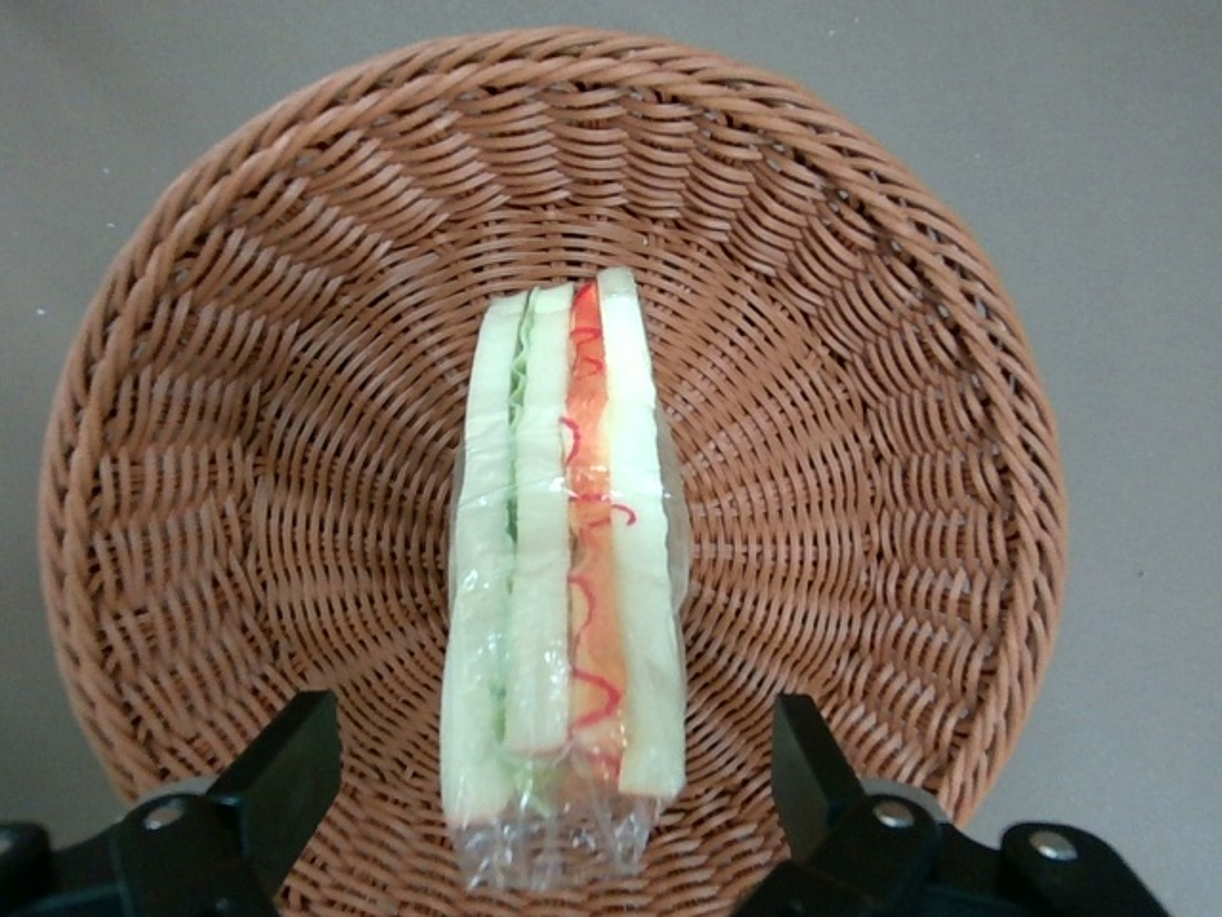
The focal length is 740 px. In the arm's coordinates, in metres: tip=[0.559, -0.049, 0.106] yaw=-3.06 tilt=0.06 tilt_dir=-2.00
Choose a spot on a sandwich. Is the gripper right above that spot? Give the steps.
Sandwich: at (566, 574)
Spot straight below the gripper: (561, 705)
Gap right in the image ≈ 0.001 m
Gap up in the image ≈ 0.029 m
Image right, in the arm's axes = (cos(yaw), sin(yaw)) = (cos(-3.06), sin(-3.06)) = (-0.997, -0.082)
Image up, in the arm's axes = (-sin(yaw), cos(yaw)) = (0.082, -0.997)
Move = gap right × image right + gap up × image up = 0.001 × (-0.997, -0.082) + 0.029 × (0.082, -0.997) = (0.001, -0.029) m
Target = tip + move = (0.559, -0.049) + (0.001, -0.029) = (0.560, -0.078) m
Length of the move = √(0.001² + (-0.029)²) = 0.029 m
Lined up (within 0.02 m)? 0.029 ≥ 0.02, so no
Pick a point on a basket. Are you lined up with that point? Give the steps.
Basket: at (879, 480)
Spot straight below the gripper: (561, 705)
Gap right in the image ≈ 0.105 m
Gap up in the image ≈ 0.037 m
Image right, in the arm's axes = (cos(yaw), sin(yaw)) = (cos(-3.06), sin(-3.06)) = (-0.997, -0.082)
Image up, in the arm's axes = (-sin(yaw), cos(yaw)) = (0.082, -0.997)
Move = gap right × image right + gap up × image up = 0.105 × (-0.997, -0.082) + 0.037 × (0.082, -0.997) = (-0.102, -0.045) m
Target = tip + move = (0.559, -0.049) + (-0.102, -0.045) = (0.457, -0.094) m
Length of the move = √((-0.102)² + (-0.045)²) = 0.111 m
Lined up (within 0.02 m)? 0.111 ≥ 0.02, so no
